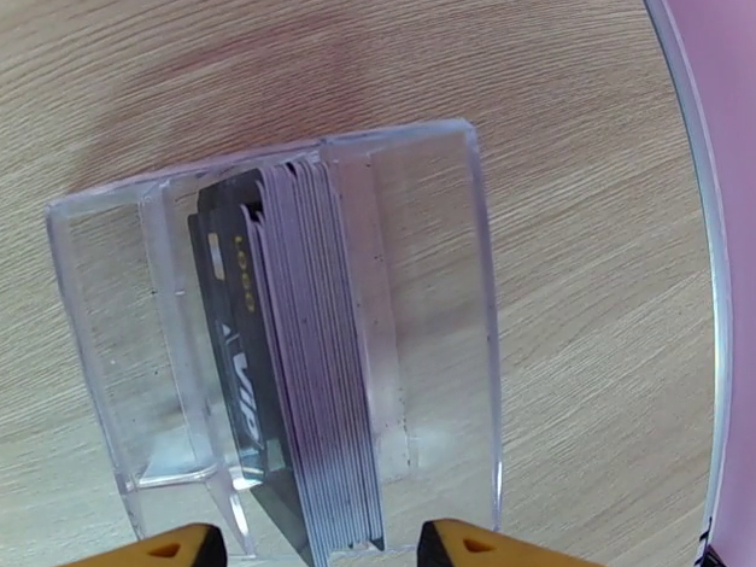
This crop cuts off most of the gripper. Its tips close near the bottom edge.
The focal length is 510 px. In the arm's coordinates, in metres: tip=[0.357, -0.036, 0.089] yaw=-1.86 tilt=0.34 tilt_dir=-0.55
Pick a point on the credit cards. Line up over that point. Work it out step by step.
Credit cards: pixel (299, 360)
Going straight down, the gripper lands at: (323, 510)
Error right in the image ~ -0.004 m
Error up in the image ~ 0.034 m
Image right, in the arm's axes = (cos(yaw), sin(yaw)) = (cos(-1.86), sin(-1.86)) = (-0.285, -0.958)
Image up, in the arm's axes = (-sin(yaw), cos(yaw)) = (0.958, -0.285)
Move = error right * image right + error up * image up = -0.004 * (-0.285, -0.958) + 0.034 * (0.958, -0.285) = (0.034, -0.006) m
Goal = tip + move = (0.357, -0.036) + (0.034, -0.006) = (0.391, -0.042) m
Distance to move = sqrt(0.034**2 + (-0.006)**2) = 0.035 m
Lined up to begin with (within 0.02 m)? 0.035 >= 0.02, so no
